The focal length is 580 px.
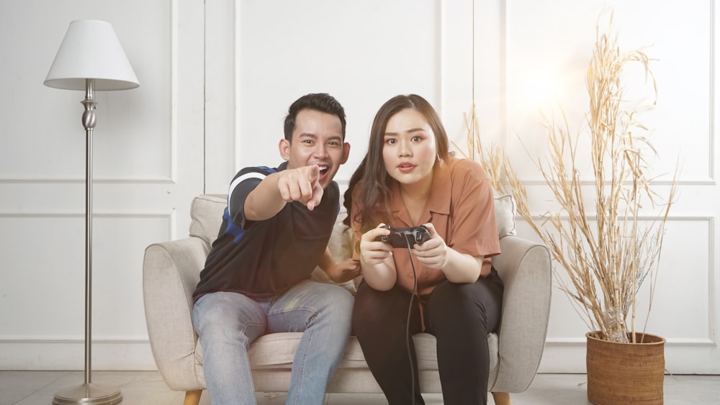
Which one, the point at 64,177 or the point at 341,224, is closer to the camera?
the point at 341,224

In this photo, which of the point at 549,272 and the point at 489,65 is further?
the point at 489,65

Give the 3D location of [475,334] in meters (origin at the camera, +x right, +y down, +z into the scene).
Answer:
(0.29, 0.33, 1.43)

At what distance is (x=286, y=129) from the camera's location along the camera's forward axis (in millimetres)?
1723

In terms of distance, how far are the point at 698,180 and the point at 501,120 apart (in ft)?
2.94

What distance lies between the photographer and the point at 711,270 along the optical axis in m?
2.54

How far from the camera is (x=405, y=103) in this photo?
1.64 meters

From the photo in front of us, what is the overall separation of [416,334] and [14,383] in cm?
176

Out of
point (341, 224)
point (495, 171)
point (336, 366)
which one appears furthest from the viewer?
point (495, 171)

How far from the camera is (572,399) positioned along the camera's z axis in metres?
2.17

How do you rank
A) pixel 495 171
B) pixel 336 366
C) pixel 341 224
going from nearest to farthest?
pixel 336 366
pixel 341 224
pixel 495 171

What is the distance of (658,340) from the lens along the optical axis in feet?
7.10

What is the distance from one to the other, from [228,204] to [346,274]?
18.3 inches

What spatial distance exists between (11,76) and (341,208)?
1658mm

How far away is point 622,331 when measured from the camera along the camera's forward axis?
2.14 metres

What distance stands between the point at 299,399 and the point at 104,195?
1571 mm

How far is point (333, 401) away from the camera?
2.12 meters

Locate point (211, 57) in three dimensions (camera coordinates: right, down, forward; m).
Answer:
(-0.66, -0.64, 2.58)

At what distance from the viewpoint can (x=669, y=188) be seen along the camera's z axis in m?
2.55

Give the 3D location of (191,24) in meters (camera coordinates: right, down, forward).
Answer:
(-0.75, -0.79, 2.58)

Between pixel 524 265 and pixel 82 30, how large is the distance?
182cm

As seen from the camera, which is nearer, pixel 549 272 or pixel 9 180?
pixel 549 272

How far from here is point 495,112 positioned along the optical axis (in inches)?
101
